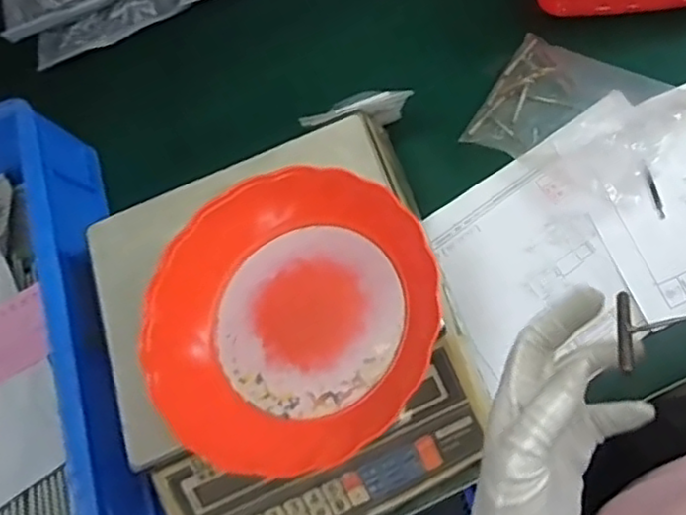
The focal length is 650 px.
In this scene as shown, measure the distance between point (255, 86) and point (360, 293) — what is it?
340 millimetres

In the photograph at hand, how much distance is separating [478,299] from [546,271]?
69 mm

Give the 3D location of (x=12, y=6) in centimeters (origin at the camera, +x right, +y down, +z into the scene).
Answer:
(-32.9, -26.5, 74.2)

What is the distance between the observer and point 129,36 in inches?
30.41

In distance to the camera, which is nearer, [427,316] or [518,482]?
[518,482]

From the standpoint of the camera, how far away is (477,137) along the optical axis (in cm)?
63.5

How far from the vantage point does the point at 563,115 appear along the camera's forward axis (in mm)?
618

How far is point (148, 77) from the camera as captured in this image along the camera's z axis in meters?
0.765

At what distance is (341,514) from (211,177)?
0.294 meters

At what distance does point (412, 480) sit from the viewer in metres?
0.555

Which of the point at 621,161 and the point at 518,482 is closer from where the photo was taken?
the point at 518,482

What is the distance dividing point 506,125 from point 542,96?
0.162 ft

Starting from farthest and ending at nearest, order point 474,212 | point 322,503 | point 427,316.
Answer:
point 474,212 → point 322,503 → point 427,316

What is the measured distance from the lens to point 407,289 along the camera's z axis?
0.504 meters

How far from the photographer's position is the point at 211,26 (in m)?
0.759

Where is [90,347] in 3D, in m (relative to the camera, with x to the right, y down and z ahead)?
(-0.194, 0.066, 0.617)

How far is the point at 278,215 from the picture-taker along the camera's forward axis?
53.2cm

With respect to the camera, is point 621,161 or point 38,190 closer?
point 621,161

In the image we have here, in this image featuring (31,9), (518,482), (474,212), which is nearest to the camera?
(518,482)

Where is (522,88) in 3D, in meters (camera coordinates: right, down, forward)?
(0.180, -0.171, 0.621)

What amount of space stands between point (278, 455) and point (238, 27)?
1.599 ft

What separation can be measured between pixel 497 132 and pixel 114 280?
1.179 ft

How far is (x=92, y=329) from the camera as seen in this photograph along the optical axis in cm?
62.6
